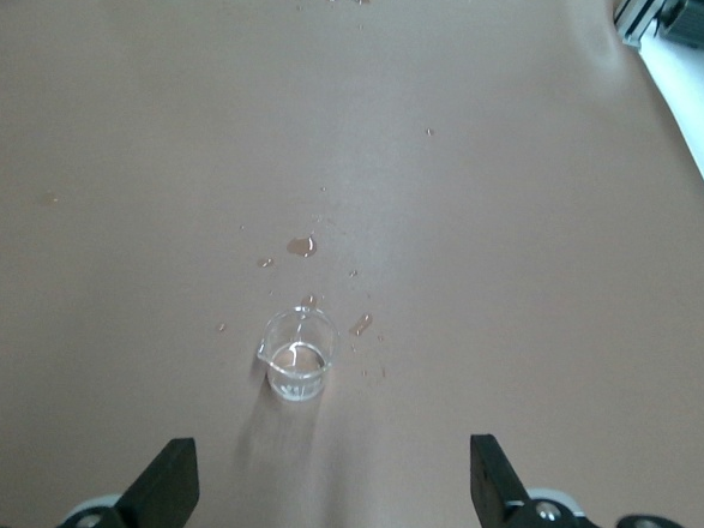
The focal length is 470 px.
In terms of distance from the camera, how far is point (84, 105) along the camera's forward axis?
1.541ft

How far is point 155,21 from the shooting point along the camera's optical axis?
1.842ft

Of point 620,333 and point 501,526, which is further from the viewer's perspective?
point 620,333

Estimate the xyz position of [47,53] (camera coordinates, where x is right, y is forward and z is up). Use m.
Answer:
(-0.323, 0.504, 0.224)

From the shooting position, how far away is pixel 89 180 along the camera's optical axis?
16.55 inches

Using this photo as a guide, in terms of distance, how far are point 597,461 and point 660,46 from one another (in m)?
0.71

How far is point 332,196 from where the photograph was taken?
45.0 centimetres

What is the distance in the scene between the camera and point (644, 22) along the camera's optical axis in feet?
2.24

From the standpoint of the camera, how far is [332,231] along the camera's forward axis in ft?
1.40

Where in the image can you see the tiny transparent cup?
(298,357)

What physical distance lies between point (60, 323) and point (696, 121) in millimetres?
789

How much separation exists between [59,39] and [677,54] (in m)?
0.88

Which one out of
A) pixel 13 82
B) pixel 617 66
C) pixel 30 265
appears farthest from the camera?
pixel 617 66

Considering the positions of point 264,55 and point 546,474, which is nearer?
point 546,474

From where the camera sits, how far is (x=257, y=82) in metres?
0.53

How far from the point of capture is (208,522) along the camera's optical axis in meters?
0.29

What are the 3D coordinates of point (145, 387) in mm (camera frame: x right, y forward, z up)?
(-146, 329, -87)

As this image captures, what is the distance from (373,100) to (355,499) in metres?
0.42
